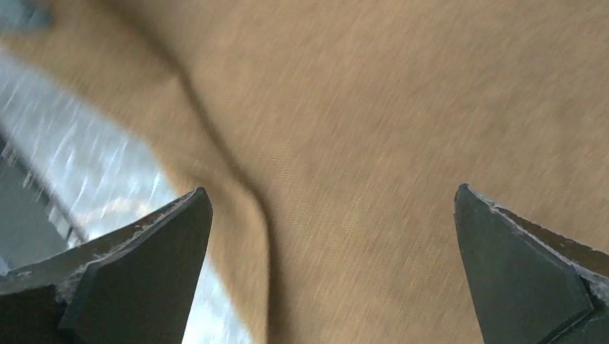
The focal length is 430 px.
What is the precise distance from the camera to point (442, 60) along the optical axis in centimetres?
24.6

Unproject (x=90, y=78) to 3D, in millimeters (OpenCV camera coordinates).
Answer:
(-134, -59, 276)

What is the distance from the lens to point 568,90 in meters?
0.221

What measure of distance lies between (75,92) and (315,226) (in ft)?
0.569

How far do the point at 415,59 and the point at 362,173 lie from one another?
0.249 ft

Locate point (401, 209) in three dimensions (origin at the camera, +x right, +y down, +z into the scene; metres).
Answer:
(0.057, 0.022, 0.249)

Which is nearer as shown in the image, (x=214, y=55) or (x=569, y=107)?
(x=569, y=107)

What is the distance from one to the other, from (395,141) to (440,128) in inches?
1.07

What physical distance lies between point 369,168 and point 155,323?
17.1 centimetres

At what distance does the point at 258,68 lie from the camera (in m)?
0.289

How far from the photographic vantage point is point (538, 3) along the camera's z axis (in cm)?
22.9

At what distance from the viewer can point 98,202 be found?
329 mm

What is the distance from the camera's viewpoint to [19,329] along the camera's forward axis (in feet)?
0.212

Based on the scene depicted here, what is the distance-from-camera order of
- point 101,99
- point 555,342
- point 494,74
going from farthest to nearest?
1. point 101,99
2. point 494,74
3. point 555,342

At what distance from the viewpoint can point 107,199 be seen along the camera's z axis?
0.326 m

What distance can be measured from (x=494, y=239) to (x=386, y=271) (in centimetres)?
14.3

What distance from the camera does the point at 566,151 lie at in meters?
0.220

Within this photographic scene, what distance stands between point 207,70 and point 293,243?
5.29 inches

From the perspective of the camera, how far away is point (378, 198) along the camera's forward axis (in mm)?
254

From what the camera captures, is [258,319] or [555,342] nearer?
[555,342]

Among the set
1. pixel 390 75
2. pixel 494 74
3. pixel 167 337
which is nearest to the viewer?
pixel 167 337

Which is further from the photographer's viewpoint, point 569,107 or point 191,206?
point 569,107

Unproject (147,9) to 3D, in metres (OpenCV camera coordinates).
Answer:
(-0.118, -0.123, 0.327)
